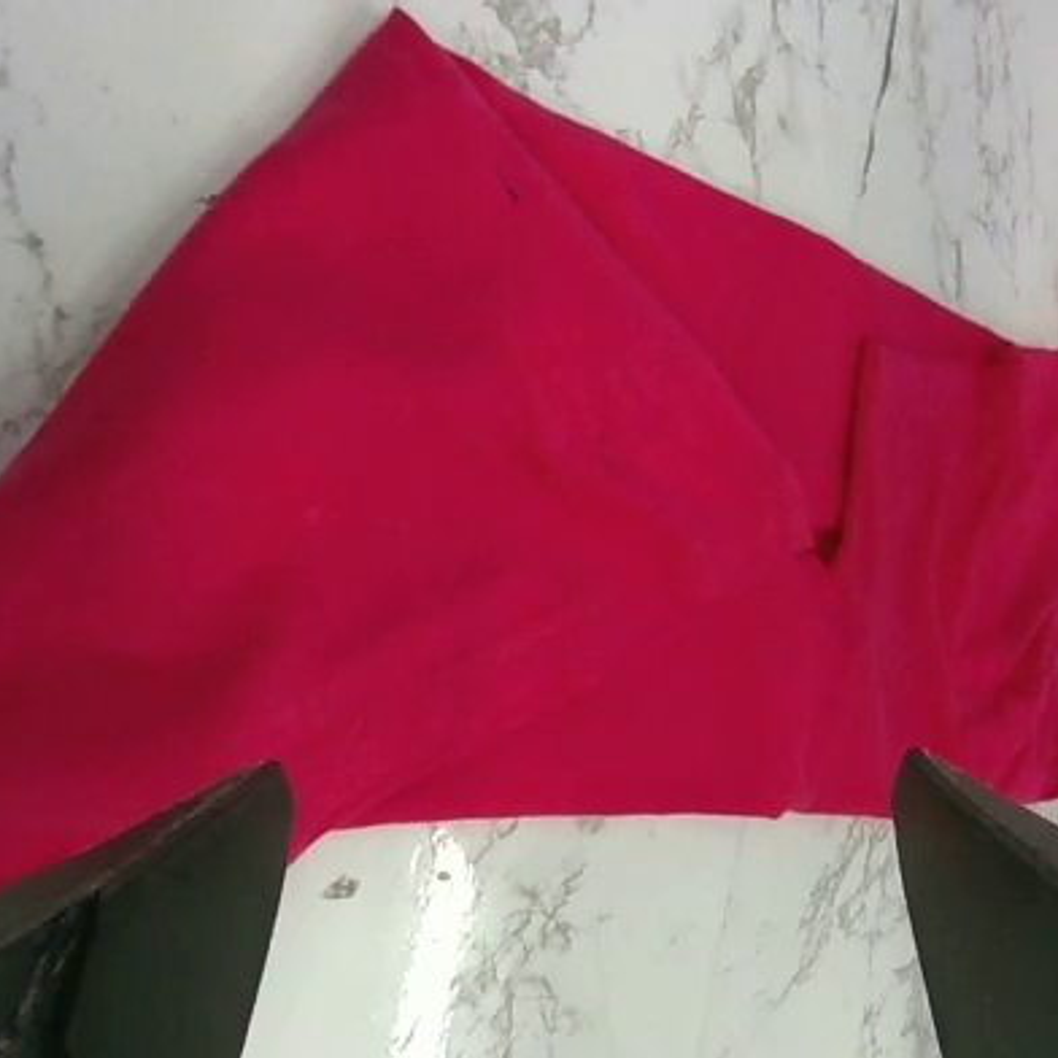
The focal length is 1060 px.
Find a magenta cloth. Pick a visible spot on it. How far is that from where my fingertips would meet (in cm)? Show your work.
Where the fingertips would meet: at (586, 784), depth ≈ 14.9 cm
Magenta cloth: at (503, 473), depth ≈ 31.3 cm
Forward = object depth − fingertip depth = 31.3 − 14.9 = 16.4 cm
Right of the fingertips ≈ -2.6 cm
Down from the fingertips ≈ -7.1 cm
Total distance = √(forward² + right² + down²) = √(16.4² + (-2.6)² + (-7.1)²) = 18.1 cm
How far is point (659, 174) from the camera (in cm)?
34.5
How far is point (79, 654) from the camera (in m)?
0.23
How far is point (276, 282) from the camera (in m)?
0.26
